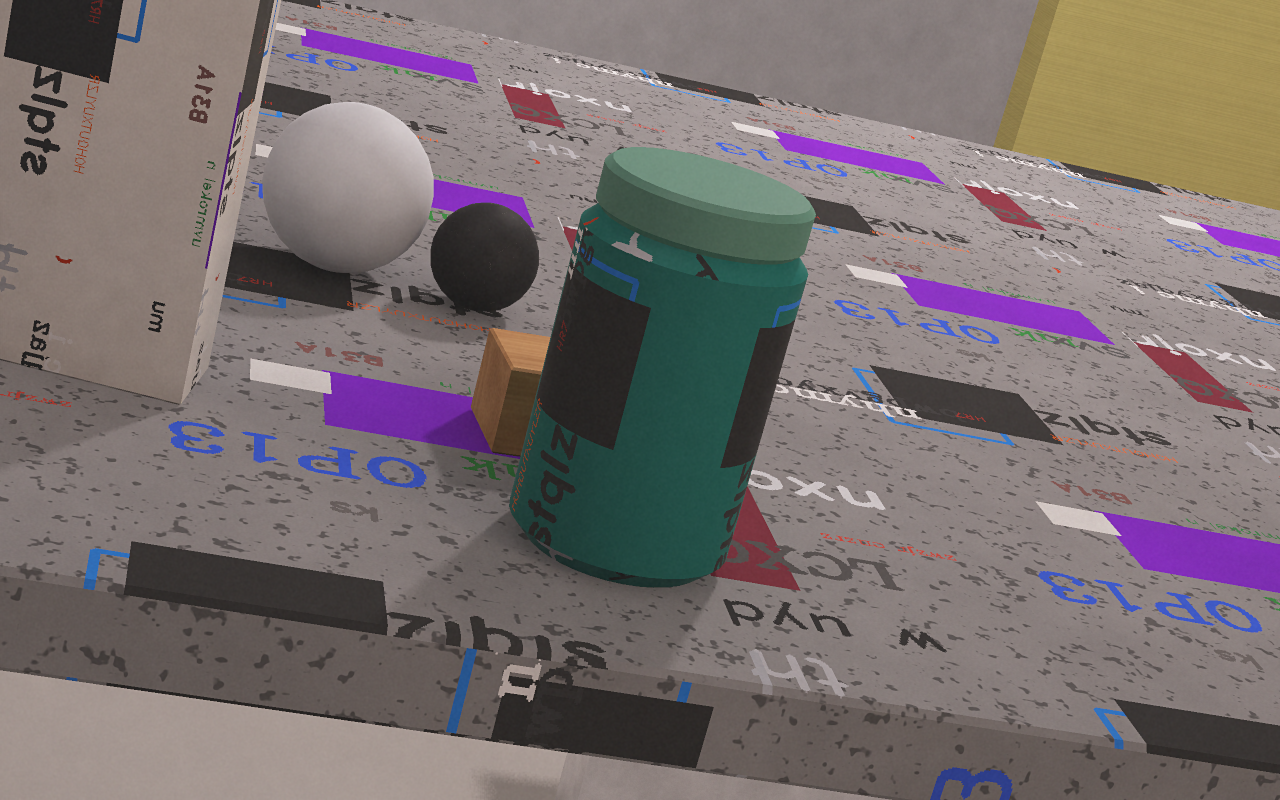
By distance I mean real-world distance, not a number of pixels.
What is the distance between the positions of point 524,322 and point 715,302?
10.21 inches

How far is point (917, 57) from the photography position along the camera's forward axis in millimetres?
3963

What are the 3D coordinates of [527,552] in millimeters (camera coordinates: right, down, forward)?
(-34, 46, 654)

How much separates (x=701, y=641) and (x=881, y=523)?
0.480 feet

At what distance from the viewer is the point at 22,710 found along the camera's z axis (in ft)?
6.32

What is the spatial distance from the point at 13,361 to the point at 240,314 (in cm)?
11.4

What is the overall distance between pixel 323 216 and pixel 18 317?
16.7 centimetres

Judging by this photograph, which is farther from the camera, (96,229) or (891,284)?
(891,284)

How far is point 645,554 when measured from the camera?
2.101 ft

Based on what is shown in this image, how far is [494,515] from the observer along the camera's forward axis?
2.211ft

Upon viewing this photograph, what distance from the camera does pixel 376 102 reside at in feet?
3.81

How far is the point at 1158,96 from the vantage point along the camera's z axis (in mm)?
2499

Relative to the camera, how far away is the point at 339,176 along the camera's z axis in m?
0.83

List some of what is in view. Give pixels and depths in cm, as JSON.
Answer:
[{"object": "ball", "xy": [348, 187], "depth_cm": 82.6}]

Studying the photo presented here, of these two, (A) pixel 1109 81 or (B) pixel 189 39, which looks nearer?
(B) pixel 189 39

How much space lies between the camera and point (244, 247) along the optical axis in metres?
0.87

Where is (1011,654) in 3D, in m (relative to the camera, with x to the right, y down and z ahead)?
(0.114, 0.078, 0.674)

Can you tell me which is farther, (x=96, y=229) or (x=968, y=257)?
(x=968, y=257)
